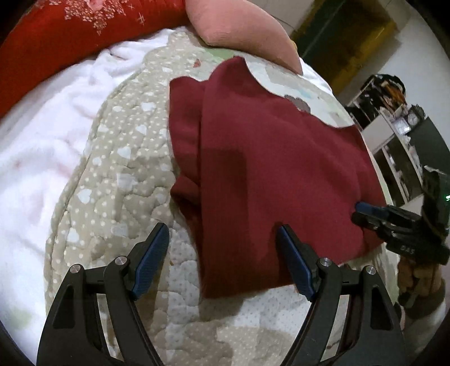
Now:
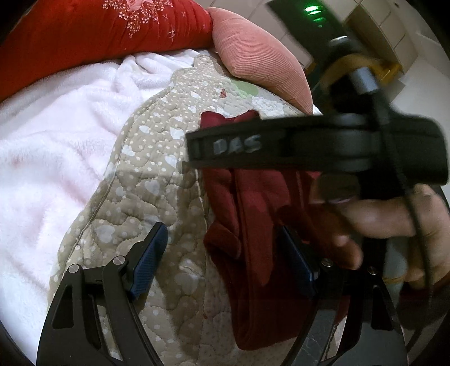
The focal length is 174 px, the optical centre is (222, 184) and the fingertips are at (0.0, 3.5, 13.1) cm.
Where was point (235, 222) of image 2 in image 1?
[196, 173]
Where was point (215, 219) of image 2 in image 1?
[180, 173]
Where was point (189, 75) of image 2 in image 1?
[161, 53]
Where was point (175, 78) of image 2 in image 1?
[146, 59]
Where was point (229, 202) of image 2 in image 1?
[191, 155]
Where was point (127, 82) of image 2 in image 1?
[101, 73]
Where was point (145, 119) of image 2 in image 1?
[117, 100]
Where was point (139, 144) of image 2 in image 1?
[112, 121]
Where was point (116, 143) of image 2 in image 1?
[93, 124]
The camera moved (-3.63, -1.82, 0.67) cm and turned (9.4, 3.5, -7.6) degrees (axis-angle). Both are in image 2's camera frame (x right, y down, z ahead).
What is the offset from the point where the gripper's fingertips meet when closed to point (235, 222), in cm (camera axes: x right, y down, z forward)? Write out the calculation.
Match in image 1: (196, 173)
Lens distortion: small
With the camera's turn undone = (196, 173) rotated by (-9.4, -3.5, 7.6) degrees = (185, 197)
Disparity in x = 185 - 235 = -50 px
Pixels from centre = 185 - 222 = -37 px
Depth = (focal length * move right - pixels from centre * move ahead) / disparity = (174 * (-3.63) - (-37) * 0.67) / (-50) = (-631.62 - (-24.79)) / (-50) = -606.83 / (-50) = 12.1 cm
Right of the camera = (x - centre x) * depth / focal length = (235 - 222) * 12.1 / 174 = 0.9 cm
Down from the camera = (y - centre y) * depth / focal length = (222 - 184) * 12.1 / 174 = 2.6 cm
From the fingertips = (right, down, depth) - fingertips = (0.9, 2.6, 12.1) - (0.0, 3.5, 13.1) = (0.9, -0.9, -1.0) cm
Between the fingers? yes
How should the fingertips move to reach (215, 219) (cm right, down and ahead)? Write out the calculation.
Match in image 1: (180, 173)
Lens distortion: small
With the camera's turn undone = (180, 173) rotated by (-9.4, -3.5, 7.6) degrees = (169, 195)
Disparity in x = 169 - 215 = -46 px
Pixels from centre = 169 - 222 = -53 px
Depth = (focal length * move right - pixels from centre * move ahead) / disparity = (174 * (-3.63) - (-53) * 0.67) / (-46) = (-631.62 - (-35.51)) / (-46) = -596.11 / (-46) = 13.0 cm
Right of the camera = (x - centre x) * depth / focal length = (215 - 222) * 13.0 / 174 = -0.5 cm
Down from the camera = (y - centre y) * depth / focal length = (219 - 184) * 13.0 / 174 = 2.6 cm
From the fingertips = (right, down, depth) - fingertips = (-0.5, 2.6, 13.0) - (0.0, 3.5, 13.1) = (-0.5, -0.9, -0.1) cm
Between the fingers? yes
